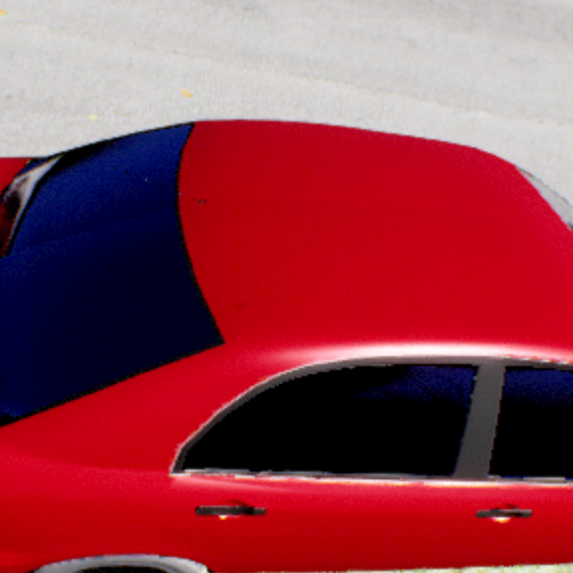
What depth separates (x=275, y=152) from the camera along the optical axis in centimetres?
267

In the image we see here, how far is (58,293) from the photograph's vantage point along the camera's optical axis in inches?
86.4

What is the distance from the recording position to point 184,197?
2.40 m

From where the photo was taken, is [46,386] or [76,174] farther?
[76,174]

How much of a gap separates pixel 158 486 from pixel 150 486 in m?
0.03

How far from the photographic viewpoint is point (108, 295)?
2.14 m

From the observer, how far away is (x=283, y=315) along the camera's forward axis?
2.06 meters

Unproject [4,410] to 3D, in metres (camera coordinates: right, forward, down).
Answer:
(-0.91, 1.97, 0.41)

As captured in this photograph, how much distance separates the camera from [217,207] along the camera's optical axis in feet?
7.73

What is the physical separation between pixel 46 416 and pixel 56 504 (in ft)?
0.99

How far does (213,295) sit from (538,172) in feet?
16.5

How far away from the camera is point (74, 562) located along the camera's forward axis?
220 cm

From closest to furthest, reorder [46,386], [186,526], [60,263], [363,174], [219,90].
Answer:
1. [46,386]
2. [186,526]
3. [60,263]
4. [363,174]
5. [219,90]

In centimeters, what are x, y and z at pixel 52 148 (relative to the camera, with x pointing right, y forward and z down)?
(-177, 479, -101)

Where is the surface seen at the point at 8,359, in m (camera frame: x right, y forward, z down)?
(-0.94, 2.07, 0.25)

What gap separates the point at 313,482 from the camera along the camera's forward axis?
86.6 inches

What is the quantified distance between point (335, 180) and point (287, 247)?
482 mm

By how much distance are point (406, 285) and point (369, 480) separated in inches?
28.0

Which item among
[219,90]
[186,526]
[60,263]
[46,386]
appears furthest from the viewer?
[219,90]

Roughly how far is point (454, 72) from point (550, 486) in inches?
220

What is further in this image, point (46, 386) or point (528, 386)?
point (528, 386)

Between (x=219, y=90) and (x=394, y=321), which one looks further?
(x=219, y=90)

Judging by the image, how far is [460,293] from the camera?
2.31 metres
